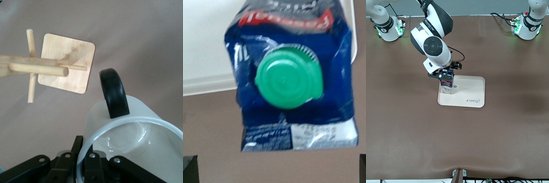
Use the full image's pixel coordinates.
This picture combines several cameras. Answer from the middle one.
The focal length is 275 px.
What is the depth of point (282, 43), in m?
0.142
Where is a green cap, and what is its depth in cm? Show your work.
Location: (289, 76)
Opposite edges: (259, 89), (318, 63)
Span in pixels = √((318 − 259)² + (89 − 63)²) = 64 px
Physical span ≈ 3.3 cm
Depth = focal length × physical span / span in pixels = 275 × 3.3 / 64 = 14.2 cm
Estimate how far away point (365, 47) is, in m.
0.350
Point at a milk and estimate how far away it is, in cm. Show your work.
Location: (295, 100)
Opposite edges: (231, 64), (351, 57)
Span in pixels = √((351 − 231)² + (64 − 57)²) = 120 px
Physical span ≈ 6.5 cm
Depth = focal length × physical span / span in pixels = 275 × 6.5 / 120 = 14.9 cm
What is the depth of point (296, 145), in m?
0.150
